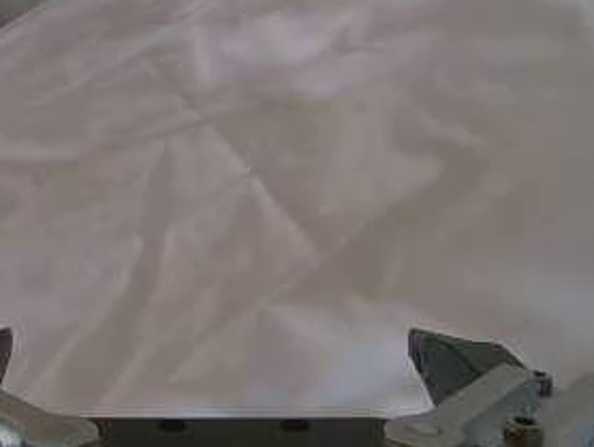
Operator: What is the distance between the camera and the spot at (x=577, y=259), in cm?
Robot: Maybe 27.1 cm.
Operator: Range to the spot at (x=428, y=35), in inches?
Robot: 18.2 in from the camera.
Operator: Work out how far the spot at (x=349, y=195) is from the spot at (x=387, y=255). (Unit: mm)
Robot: Best guess: 66 mm.
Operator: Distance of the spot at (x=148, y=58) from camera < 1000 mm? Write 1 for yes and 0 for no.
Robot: 1
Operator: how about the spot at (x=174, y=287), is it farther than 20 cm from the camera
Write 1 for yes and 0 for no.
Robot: 1
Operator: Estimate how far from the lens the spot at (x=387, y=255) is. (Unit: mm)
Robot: 327 mm, roughly.
